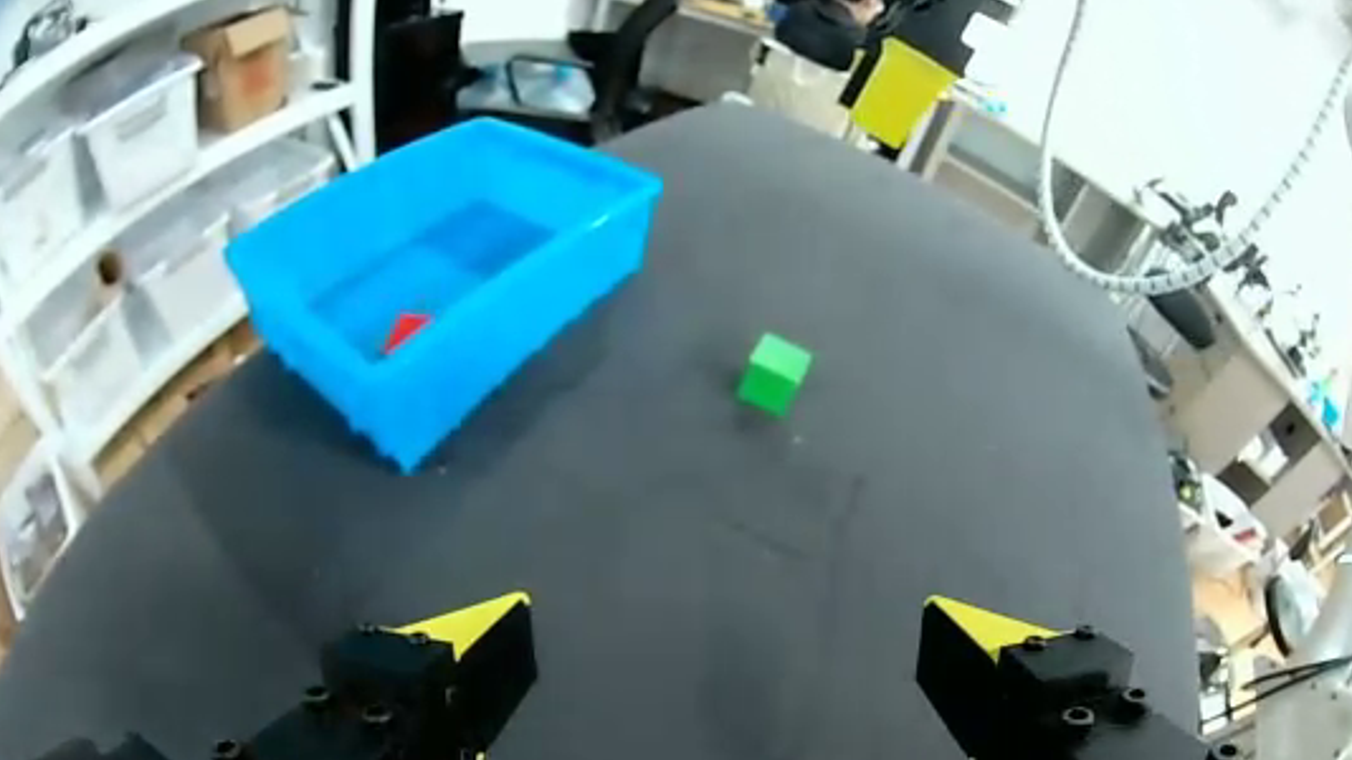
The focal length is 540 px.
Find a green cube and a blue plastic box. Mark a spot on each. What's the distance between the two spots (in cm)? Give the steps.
Green cube: at (773, 371), depth ≈ 29.0 cm
Blue plastic box: at (515, 348), depth ≈ 26.5 cm
Offset in the image plane ≈ 13.7 cm
Depth offset = 29.0 − 26.5 = 2.5 cm
Total distance = √(offset in the image plane² + depth offset²) = √(13.7² + 2.5²) = 13.9 cm
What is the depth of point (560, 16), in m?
1.969
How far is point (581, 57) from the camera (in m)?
1.775
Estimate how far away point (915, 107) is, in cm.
15.6
